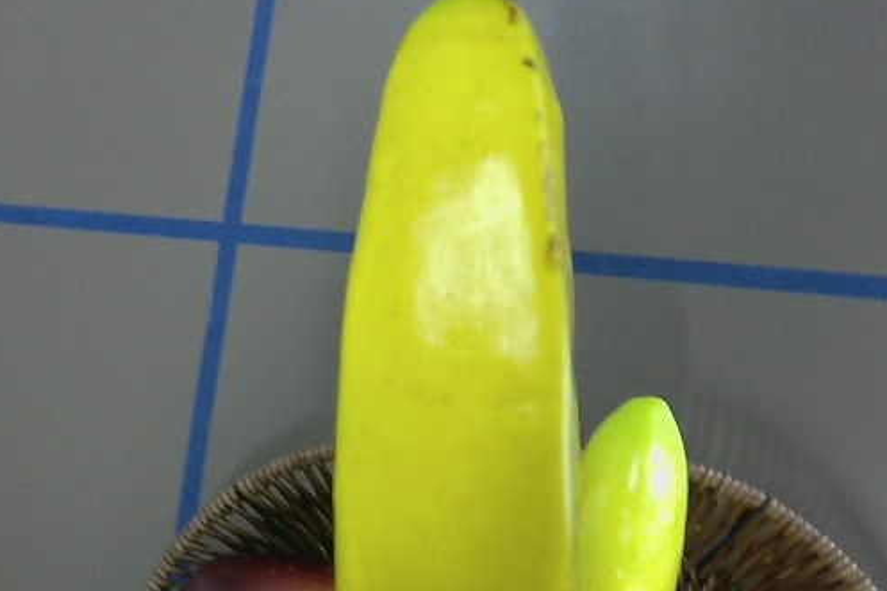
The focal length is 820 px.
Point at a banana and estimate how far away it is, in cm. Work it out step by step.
Position in the image: (457, 424)
Edges: (343, 333), (572, 331)
Apparent size = √((572 - 343)² + (333 - 331)²) = 229 px
Real size ≈ 3.7 cm
Depth = focal length · real size / apparent size = 820 · 3.7 / 229 = 13.2 cm
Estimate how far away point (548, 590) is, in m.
0.115
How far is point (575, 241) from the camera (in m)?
0.382
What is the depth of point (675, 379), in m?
0.361
